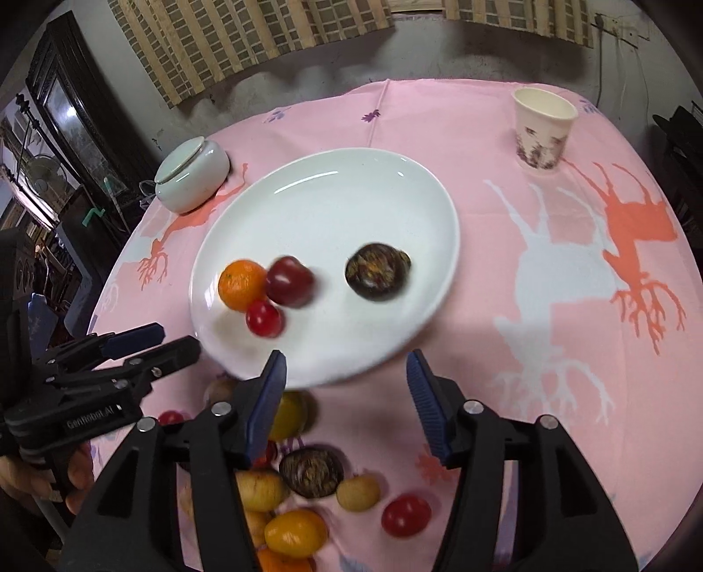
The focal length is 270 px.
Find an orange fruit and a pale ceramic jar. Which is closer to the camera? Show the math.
Orange fruit: at (242, 280), depth ≈ 20.9 cm
Pale ceramic jar: at (196, 167), depth ≈ 33.0 cm
Depths: 20.9 < 33.0
Answer: orange fruit
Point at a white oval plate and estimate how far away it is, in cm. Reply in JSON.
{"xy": [330, 203], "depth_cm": 27.5}
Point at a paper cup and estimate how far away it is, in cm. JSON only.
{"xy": [545, 116], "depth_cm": 15.7}
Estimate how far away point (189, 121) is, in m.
0.903
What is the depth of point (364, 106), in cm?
36.6
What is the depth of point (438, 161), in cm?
26.7
